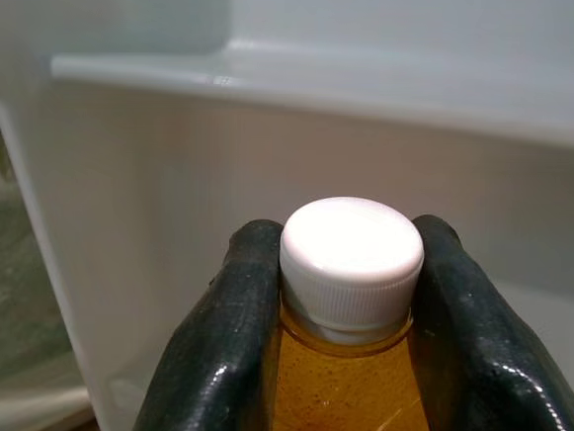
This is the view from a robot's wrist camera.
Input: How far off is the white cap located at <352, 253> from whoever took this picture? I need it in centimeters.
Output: Around 7.2 centimeters.
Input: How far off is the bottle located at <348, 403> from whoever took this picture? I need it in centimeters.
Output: Around 8.7 centimeters.
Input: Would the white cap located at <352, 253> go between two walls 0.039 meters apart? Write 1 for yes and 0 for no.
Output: 1
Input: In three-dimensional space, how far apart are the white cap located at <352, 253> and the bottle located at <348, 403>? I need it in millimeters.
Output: Around 38 millimeters.
